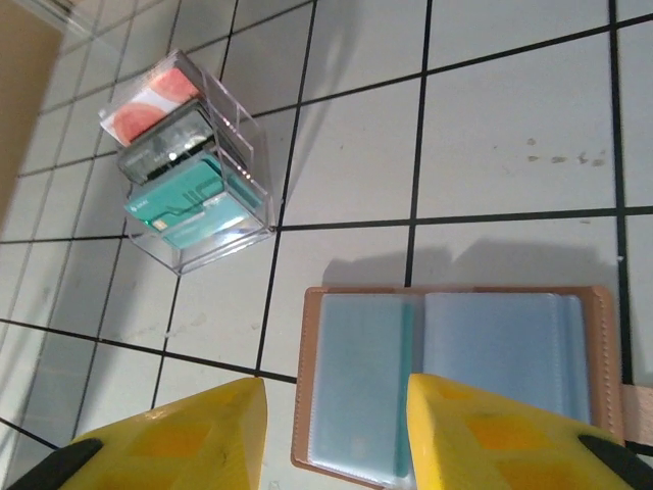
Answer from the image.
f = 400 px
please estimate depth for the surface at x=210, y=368 290 mm
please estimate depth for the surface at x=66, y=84 574 mm
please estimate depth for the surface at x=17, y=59 648 mm
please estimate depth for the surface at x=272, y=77 336 mm
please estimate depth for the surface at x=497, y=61 233 mm
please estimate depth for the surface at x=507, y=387 181 mm
